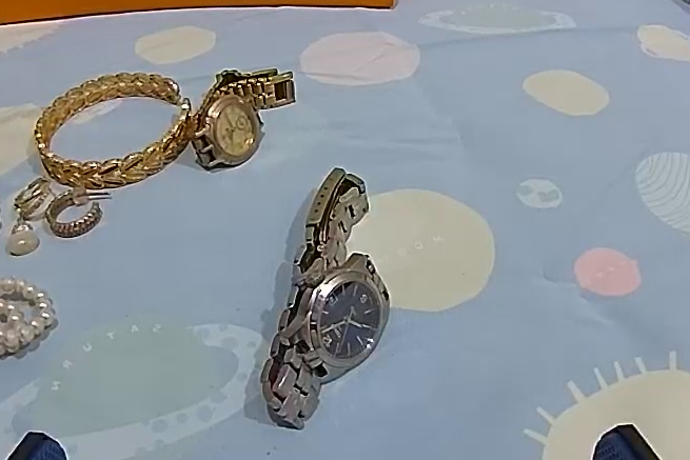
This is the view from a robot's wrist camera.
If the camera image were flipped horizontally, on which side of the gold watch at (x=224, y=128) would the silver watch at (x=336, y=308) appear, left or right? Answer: Left
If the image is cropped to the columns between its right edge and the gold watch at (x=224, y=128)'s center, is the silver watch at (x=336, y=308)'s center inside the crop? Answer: Yes
